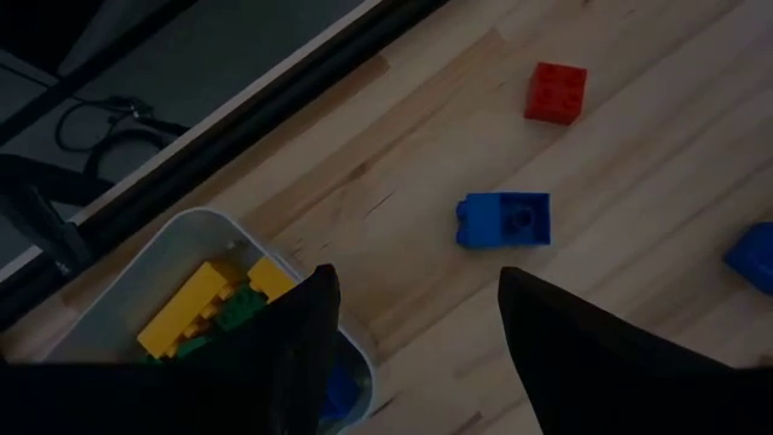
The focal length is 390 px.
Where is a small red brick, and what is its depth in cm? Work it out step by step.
Pixel: (557, 92)
Edges: (551, 121), (561, 65)
Size in the image = sqrt((561 - 551)^2 + (121 - 65)^2) = 57 px
Real size ≈ 3.6 cm
Depth = focal length * real size / size in the image = 390 * 3.6 / 57 = 24.6 cm
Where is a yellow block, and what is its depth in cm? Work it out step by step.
Pixel: (191, 307)
Edges: (175, 295), (206, 322)
Size in the image = sqrt((206 - 175)^2 + (322 - 295)^2) = 41 px
Real size ≈ 2.5 cm
Depth = focal length * real size / size in the image = 390 * 2.5 / 41 = 23.8 cm
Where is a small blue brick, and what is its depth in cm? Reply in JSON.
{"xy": [750, 255], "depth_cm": 22.9}
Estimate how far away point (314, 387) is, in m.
0.08
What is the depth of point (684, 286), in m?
0.24
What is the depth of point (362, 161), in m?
0.28
